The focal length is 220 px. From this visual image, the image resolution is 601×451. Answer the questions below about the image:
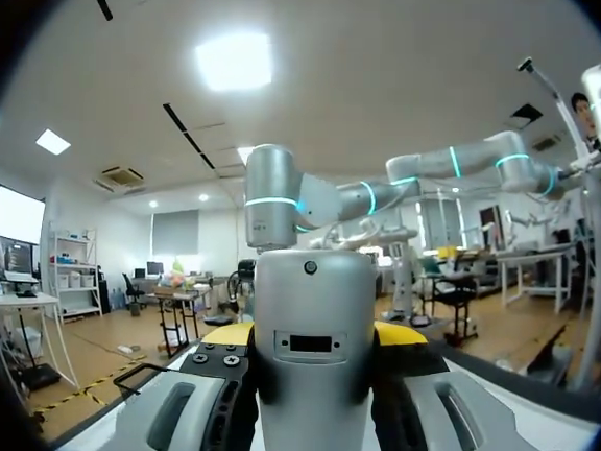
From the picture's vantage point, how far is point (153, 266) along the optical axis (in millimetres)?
4465

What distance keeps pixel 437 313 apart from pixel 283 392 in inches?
125.17

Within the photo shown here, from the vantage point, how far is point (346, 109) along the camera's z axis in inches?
90.18

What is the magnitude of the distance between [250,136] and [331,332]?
3020 mm

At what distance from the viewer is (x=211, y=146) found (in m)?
2.85

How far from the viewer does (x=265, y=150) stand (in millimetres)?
394

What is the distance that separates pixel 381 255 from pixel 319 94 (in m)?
3.58

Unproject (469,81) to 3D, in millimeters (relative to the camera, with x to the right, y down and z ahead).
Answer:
(1768, -1583, 1472)

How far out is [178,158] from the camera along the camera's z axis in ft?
9.75

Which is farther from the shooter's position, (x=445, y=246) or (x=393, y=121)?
(x=445, y=246)

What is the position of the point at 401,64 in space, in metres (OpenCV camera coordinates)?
(0.907, -1.536, 1.511)

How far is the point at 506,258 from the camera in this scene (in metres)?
2.25

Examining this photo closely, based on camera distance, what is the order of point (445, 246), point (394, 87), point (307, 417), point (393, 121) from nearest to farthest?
point (307, 417) → point (394, 87) → point (393, 121) → point (445, 246)

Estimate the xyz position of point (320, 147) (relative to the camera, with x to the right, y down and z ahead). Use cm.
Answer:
(29.3, -117.0, 317.3)

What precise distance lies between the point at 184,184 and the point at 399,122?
390.8 cm

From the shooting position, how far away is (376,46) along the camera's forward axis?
135.0 centimetres

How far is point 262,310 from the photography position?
7.9cm

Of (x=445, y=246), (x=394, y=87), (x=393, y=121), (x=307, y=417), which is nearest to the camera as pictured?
(x=307, y=417)

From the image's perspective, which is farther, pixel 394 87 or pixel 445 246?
pixel 445 246

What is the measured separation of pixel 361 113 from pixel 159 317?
4.79 m

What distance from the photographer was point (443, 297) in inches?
82.68

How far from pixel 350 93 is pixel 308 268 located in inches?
96.93

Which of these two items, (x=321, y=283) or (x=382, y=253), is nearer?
(x=321, y=283)
